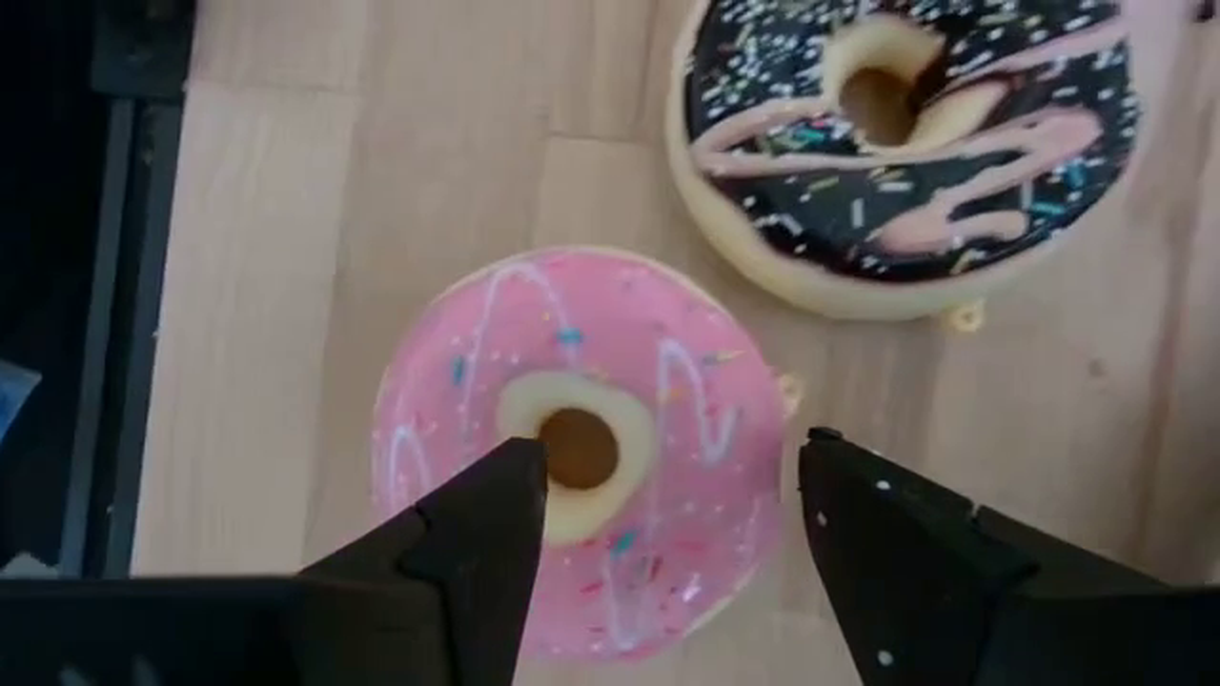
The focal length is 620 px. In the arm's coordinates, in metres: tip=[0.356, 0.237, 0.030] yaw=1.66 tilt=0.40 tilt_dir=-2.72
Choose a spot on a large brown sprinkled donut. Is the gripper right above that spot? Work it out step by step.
Large brown sprinkled donut: at (879, 197)
Going straight down, the gripper lands at: (673, 451)
Gap right in the image ≈ 0.035 m
Gap up in the image ≈ 0.043 m
Image right, in the arm's axes = (cos(yaw), sin(yaw)) = (cos(1.66), sin(1.66)) = (-0.089, 0.996)
Image up, in the arm's axes = (-sin(yaw), cos(yaw)) = (-0.996, -0.089)
Move = gap right · image right + gap up · image up = 0.035 · (-0.089, 0.996) + 0.043 · (-0.996, -0.089) = (-0.046, 0.031) m
New position = tip + move = (0.356, 0.237) + (-0.046, 0.031) = (0.310, 0.268) m
Distance to move = √((-0.046)² + 0.031²) = 0.055 m
Lined up (within 0.02 m)? 0.055 ≥ 0.02, so no
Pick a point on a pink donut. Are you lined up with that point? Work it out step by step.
Pink donut: at (578, 330)
Going straight down, the gripper lands at: (673, 451)
Gap right in the image ≈ -0.016 m
Gap up in the image ≈ 0.021 m
Image right, in the arm's axes = (cos(yaw), sin(yaw)) = (cos(1.66), sin(1.66)) = (-0.089, 0.996)
Image up, in the arm's axes = (-sin(yaw), cos(yaw)) = (-0.996, -0.089)
Move = gap right · image right + gap up · image up = -0.016 · (-0.089, 0.996) + 0.021 · (-0.996, -0.089) = (-0.019, -0.018) m
New position = tip + move = (0.356, 0.237) + (-0.019, -0.018) = (0.337, 0.219) m
Distance to move = √((-0.019)² + (-0.018)²) = 0.026 m
Lined up (within 0.02 m)? 0.026 ≥ 0.02, so no
